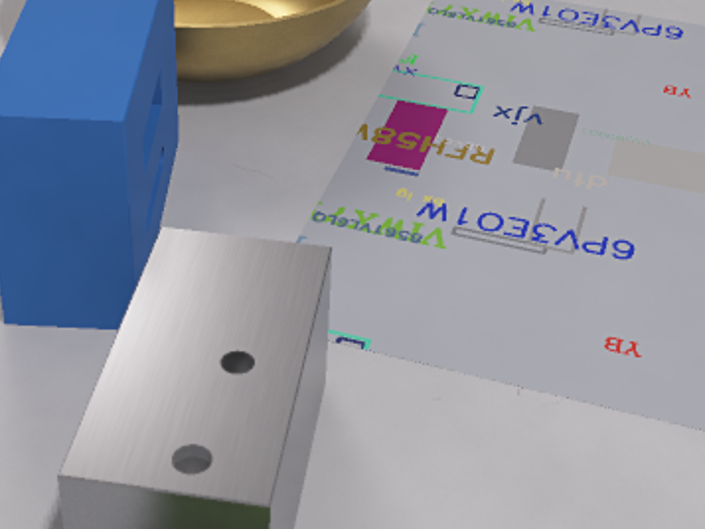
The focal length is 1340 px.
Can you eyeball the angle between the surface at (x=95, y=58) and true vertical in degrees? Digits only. 90
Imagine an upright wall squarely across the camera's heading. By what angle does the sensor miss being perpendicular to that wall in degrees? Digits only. 52
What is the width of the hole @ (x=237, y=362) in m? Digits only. 0.01
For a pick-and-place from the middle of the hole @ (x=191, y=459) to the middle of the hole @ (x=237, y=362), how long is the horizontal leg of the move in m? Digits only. 0.04
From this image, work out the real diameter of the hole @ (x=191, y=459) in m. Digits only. 0.01
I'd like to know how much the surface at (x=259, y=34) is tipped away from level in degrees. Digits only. 70
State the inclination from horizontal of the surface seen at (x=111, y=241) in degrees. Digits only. 90
